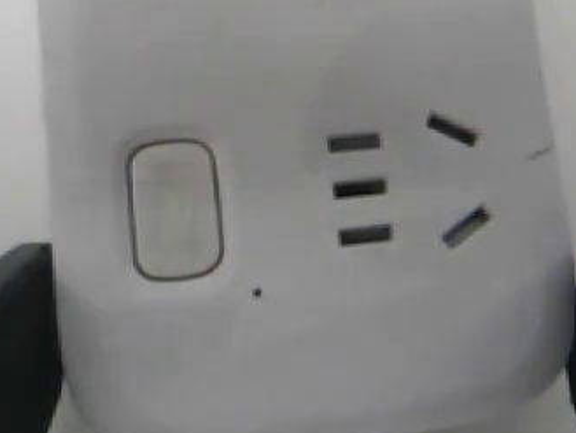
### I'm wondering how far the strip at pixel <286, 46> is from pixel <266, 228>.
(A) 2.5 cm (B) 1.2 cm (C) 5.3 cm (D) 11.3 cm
(A)

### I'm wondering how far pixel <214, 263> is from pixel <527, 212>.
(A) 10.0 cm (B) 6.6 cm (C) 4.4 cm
(C)

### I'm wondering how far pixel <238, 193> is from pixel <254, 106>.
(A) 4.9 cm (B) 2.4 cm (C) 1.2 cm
(C)

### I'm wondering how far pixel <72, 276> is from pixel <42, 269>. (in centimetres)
0.5 cm.

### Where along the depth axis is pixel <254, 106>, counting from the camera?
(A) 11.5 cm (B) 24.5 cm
(A)

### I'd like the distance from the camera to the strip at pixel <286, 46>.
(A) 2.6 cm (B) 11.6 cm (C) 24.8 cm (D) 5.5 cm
(B)

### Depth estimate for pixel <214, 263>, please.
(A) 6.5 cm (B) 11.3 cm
(B)

